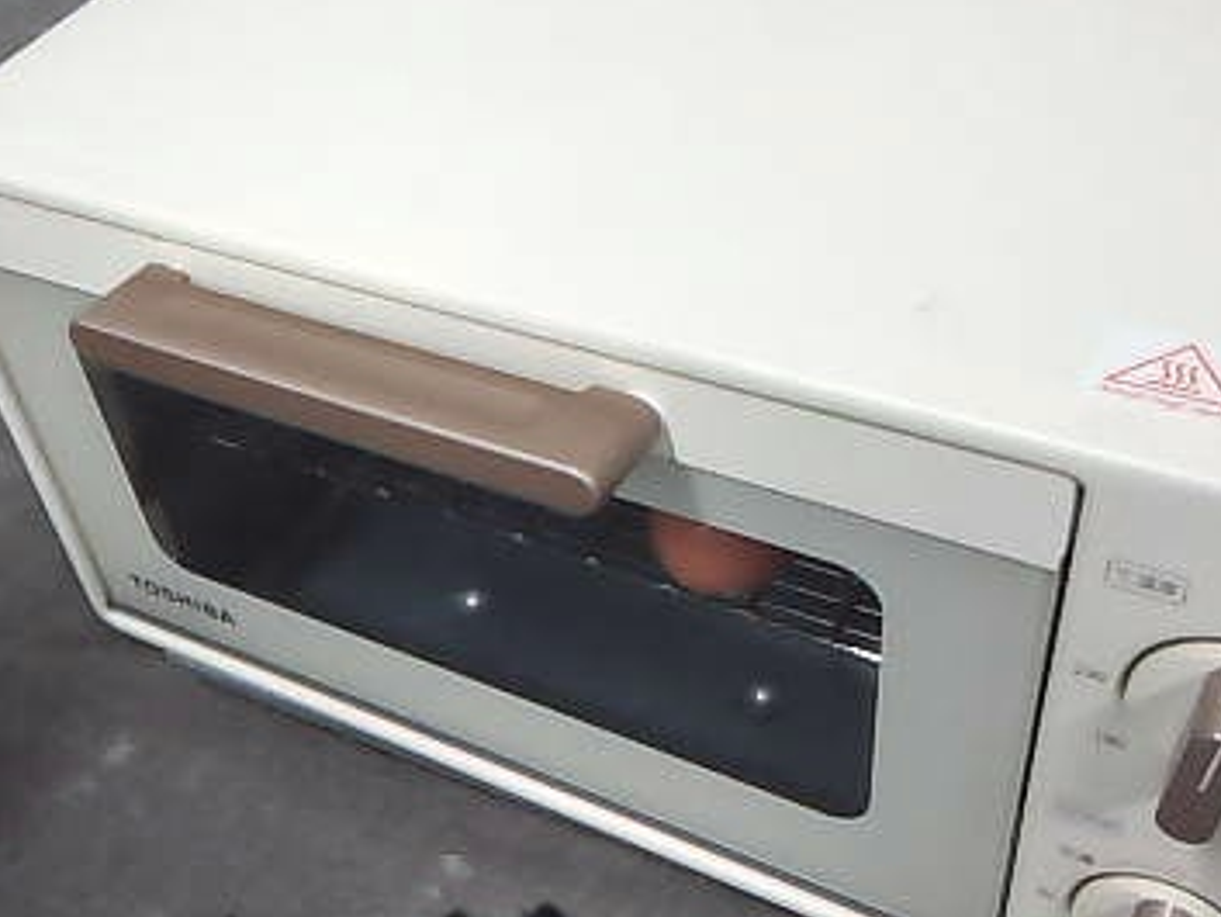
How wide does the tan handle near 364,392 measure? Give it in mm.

I'd put it at 25 millimetres.

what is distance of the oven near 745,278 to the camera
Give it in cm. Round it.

31 centimetres or so.

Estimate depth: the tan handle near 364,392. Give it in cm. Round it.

The tan handle near 364,392 sits about 33 centimetres away.

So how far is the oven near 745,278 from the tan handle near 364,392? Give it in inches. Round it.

approx 3 inches

